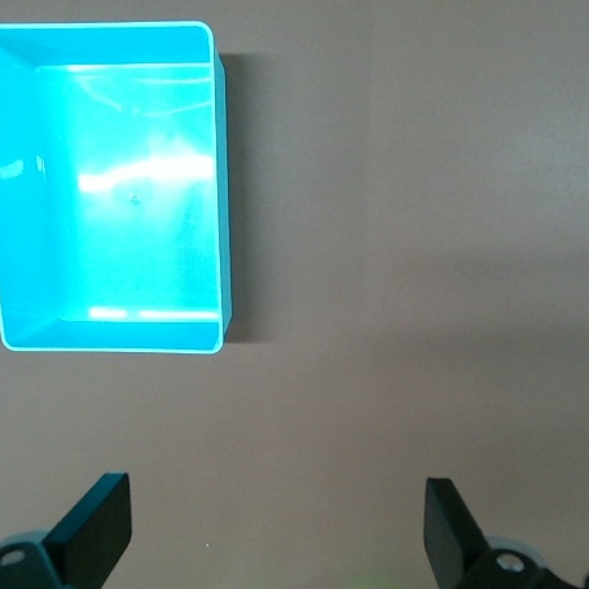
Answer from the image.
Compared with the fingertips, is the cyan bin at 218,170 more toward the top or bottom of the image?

top

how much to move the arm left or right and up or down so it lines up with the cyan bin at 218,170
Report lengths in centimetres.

8.5 to the left; 18.2 up

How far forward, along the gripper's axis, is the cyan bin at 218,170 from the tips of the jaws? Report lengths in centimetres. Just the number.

37.3

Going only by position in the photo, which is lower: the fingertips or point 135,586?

point 135,586

